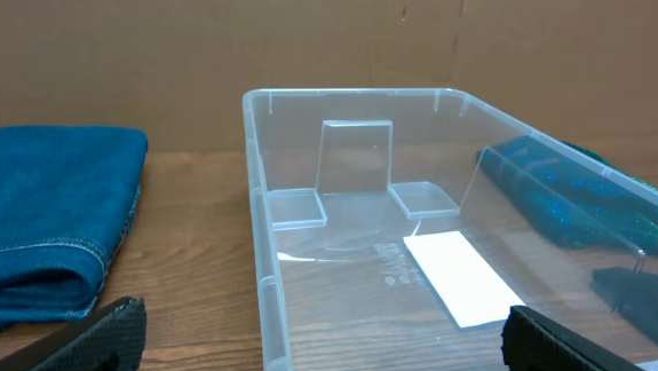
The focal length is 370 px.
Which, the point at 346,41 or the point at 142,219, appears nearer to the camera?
the point at 142,219

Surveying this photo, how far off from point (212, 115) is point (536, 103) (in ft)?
1.945

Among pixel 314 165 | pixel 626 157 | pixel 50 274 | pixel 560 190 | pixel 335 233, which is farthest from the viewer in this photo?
pixel 626 157

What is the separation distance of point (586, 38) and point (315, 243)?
637 mm

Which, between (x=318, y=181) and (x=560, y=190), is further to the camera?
(x=318, y=181)

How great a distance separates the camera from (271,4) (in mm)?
521

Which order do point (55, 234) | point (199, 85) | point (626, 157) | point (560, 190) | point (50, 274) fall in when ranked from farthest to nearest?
1. point (626, 157)
2. point (199, 85)
3. point (560, 190)
4. point (55, 234)
5. point (50, 274)

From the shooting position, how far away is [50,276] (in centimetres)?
27.5

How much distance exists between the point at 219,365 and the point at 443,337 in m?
0.177

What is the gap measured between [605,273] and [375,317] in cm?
19.6

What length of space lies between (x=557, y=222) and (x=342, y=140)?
0.243 m

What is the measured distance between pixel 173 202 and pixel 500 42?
1.899 feet

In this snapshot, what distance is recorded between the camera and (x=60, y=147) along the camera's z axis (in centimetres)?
42.6

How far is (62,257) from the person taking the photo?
0.271 m

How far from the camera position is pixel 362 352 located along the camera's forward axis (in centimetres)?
28.5

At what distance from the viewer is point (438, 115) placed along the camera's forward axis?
18.58 inches

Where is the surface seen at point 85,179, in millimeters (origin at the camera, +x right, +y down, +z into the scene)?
(-251, -6, 376)

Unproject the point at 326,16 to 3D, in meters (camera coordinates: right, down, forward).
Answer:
(-0.004, -0.248, 0.547)

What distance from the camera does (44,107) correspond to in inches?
20.26

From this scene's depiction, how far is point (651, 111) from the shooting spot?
0.786m

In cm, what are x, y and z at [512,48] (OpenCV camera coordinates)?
(31.6, -23.6, 64.3)

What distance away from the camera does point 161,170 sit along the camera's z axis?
52.8cm

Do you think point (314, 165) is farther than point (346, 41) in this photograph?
No
